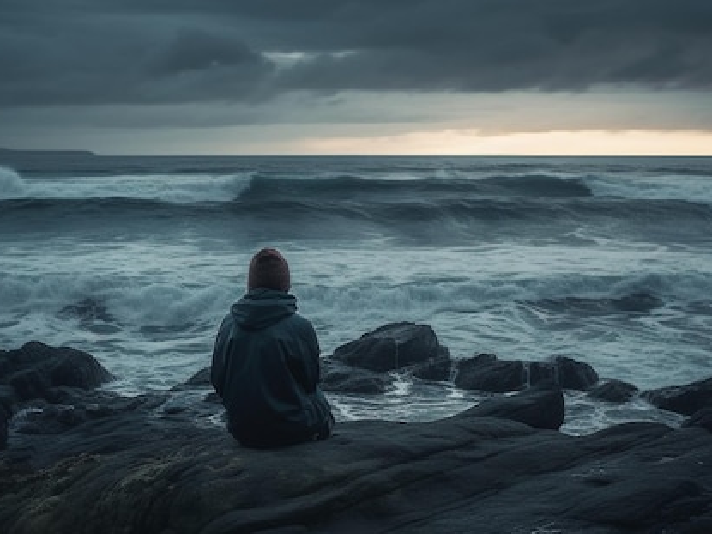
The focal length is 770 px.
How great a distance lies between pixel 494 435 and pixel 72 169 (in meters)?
76.7

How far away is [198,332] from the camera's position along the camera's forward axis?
17045 millimetres

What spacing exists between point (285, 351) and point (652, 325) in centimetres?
1413

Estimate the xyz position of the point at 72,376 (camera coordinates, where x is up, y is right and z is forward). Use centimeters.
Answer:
(-177, -456, 1244)

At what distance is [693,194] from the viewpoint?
45.5m

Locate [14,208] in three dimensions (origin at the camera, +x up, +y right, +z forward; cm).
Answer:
(281, -1645, 3712)

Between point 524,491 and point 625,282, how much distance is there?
17465 mm

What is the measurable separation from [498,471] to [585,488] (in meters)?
0.64

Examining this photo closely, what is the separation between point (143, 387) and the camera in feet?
42.2

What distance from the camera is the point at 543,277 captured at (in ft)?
70.4

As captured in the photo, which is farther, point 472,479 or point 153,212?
point 153,212

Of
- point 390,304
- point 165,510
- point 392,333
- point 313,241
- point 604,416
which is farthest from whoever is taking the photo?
point 313,241

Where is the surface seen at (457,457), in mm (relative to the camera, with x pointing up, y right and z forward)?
(-1302, 691, 5319)

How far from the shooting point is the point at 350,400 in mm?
11945

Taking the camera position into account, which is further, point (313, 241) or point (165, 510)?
point (313, 241)

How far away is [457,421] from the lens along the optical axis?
20.2ft

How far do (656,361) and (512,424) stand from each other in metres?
9.00

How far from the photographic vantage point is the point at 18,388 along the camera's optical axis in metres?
11.7

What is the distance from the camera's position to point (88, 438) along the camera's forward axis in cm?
853

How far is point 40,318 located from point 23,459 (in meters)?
10.8

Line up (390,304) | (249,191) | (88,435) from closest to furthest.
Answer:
1. (88,435)
2. (390,304)
3. (249,191)

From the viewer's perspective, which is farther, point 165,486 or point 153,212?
point 153,212

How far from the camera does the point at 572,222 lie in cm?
3762
